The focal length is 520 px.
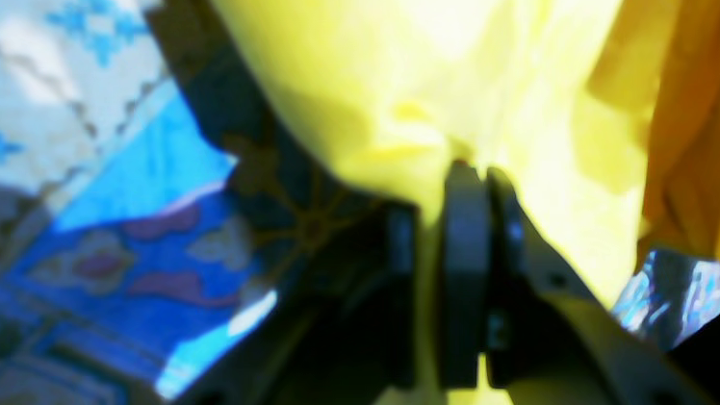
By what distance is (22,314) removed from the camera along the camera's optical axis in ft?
0.344

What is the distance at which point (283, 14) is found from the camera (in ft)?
0.294

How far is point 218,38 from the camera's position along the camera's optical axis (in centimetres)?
10.9

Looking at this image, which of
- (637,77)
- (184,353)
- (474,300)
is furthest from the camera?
(637,77)

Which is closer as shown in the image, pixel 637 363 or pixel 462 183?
pixel 637 363

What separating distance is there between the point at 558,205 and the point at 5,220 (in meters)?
0.134

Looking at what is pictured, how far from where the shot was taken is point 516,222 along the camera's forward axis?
0.095 meters

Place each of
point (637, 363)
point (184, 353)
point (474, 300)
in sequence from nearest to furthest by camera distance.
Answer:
point (637, 363) < point (474, 300) < point (184, 353)

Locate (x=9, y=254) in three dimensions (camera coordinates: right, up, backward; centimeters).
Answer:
(-5.9, -0.9, -10.1)

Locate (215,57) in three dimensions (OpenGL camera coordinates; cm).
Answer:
(-2.7, 2.8, -11.0)

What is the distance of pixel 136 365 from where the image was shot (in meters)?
0.120

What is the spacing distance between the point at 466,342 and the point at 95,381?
0.077 m

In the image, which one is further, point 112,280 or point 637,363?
point 112,280

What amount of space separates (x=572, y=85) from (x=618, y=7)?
2.6 centimetres

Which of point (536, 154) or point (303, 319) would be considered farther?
point (536, 154)

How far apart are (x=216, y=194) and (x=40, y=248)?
0.103 ft

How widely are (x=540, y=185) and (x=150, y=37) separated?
10.4 centimetres

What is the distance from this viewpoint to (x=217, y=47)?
109 millimetres

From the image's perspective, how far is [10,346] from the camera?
10.5cm

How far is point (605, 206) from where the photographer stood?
170 mm

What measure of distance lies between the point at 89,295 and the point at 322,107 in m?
0.059

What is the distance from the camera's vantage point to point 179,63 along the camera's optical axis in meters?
0.106

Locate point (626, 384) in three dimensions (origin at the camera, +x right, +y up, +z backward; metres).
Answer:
(0.033, -0.022, -0.059)
